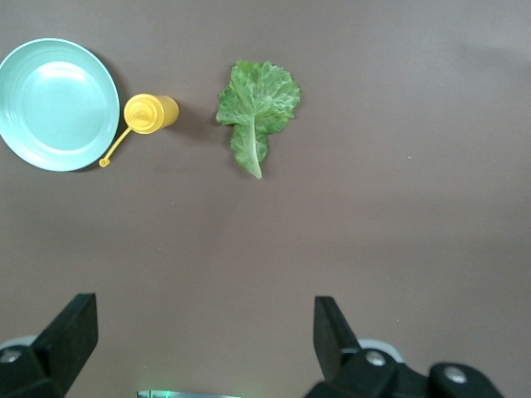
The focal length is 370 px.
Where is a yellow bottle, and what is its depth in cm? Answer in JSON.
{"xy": [149, 113], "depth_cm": 43.0}
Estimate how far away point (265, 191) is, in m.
0.60
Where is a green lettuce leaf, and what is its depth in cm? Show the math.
Location: (262, 96)
Opposite edges: (233, 148), (277, 66)
Apparent size = sqrt((277 - 233)^2 + (148 - 66)^2) = 93 px
Actual size: about 14.0 cm
Depth = focal length * actual size / apparent size = 370 * 14.0 / 93 = 55.7 cm
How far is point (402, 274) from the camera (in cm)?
61.4
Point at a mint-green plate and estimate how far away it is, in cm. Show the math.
Location: (55, 103)
Opposite edges: (55, 39), (55, 170)
Apparent size = 170 - 39 = 131 px
Actual size: about 19.9 cm
Depth = focal length * actual size / apparent size = 370 * 19.9 / 131 = 56.2 cm
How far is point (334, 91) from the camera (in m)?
0.56
